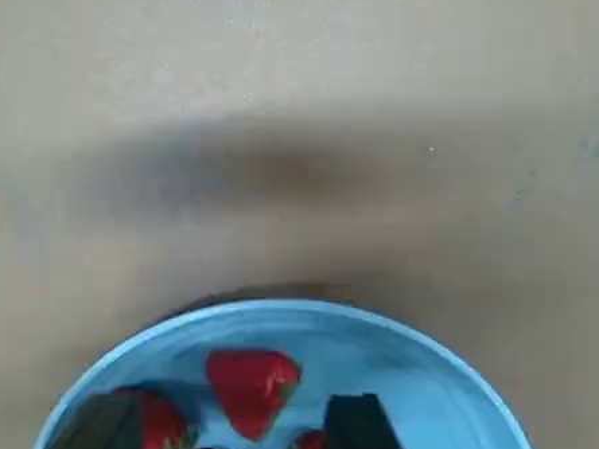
Question: How far back from the lens is the round blue bowl at (x=467, y=391)?
Answer: 18.9 cm

Question: What depth would a depth sensor at the camera report for the spot at pixel (x=403, y=102)?
Answer: 18.7 cm

Question: How far would I have to move to get from the round blue bowl at (x=467, y=391) to the spot at pixel (x=27, y=16) in a straight line?
Answer: 20.3 cm

Question: 30 cm — is the spot at pixel (x=248, y=106) closer than that to the camera?
Answer: yes

